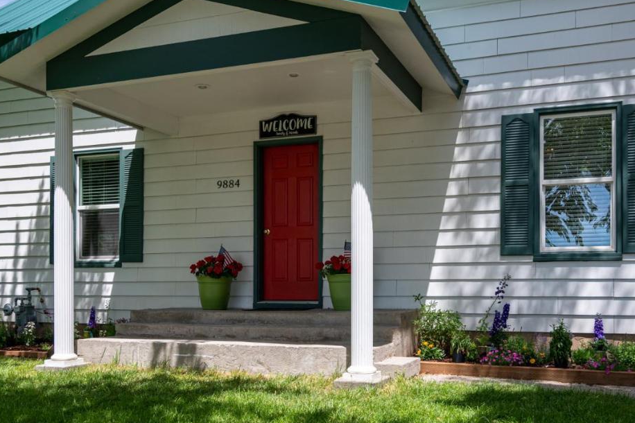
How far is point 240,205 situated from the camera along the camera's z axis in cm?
895

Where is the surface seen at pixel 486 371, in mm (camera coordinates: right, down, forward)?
(1710, 1623, 6931)

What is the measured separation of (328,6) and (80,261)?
5670 mm

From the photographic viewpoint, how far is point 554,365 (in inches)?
279

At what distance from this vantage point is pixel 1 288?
404 inches

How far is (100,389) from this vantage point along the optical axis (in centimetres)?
591

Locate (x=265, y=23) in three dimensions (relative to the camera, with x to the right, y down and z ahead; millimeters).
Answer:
(-490, -1750, 6395)

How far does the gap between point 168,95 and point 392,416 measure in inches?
197

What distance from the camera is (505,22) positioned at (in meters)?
7.89

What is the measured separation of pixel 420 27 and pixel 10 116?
6.91 m

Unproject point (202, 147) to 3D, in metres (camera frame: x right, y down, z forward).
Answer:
(-1.57, -0.87, 9.23)

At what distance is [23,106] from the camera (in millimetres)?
10237

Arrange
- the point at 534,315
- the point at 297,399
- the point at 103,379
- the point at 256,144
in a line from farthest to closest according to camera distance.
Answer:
the point at 256,144 > the point at 534,315 > the point at 103,379 > the point at 297,399

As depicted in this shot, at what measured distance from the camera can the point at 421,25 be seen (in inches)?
250

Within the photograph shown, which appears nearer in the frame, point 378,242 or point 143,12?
point 143,12

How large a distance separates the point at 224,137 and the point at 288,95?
128 centimetres

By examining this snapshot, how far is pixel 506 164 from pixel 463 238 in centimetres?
96

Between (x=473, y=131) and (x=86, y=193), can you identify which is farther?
(x=86, y=193)

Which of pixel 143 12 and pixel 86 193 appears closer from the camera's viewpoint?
pixel 143 12

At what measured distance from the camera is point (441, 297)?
312 inches

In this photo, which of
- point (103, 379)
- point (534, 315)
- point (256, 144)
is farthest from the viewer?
point (256, 144)

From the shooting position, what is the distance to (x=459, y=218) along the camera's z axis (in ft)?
26.0

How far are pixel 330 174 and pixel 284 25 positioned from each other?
256 centimetres
